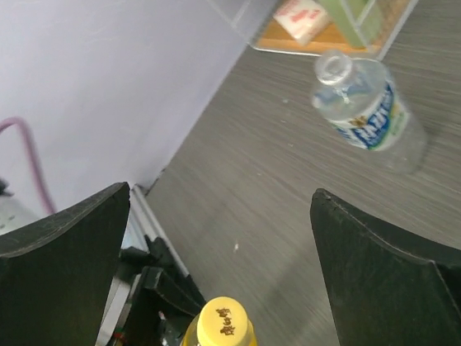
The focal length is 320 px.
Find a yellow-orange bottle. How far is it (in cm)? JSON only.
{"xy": [221, 329], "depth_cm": 17.2}
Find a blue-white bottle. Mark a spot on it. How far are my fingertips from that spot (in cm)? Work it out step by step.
Where the fingertips would meet: at (217, 194), depth ≈ 14.9 cm
Blue-white bottle: at (357, 97), depth ≈ 29.2 cm
Ahead = object depth − fingertip depth = 29.2 − 14.9 = 14.3 cm
Right of the fingertips ≈ 12.4 cm
Down from the fingertips ≈ -7.0 cm
Total distance = √(ahead² + right² + down²) = √(14.3² + 12.4² + (-7.0)²) = 20.2 cm
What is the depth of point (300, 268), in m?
0.431
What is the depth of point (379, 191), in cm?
40.1
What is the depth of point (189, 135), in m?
0.757
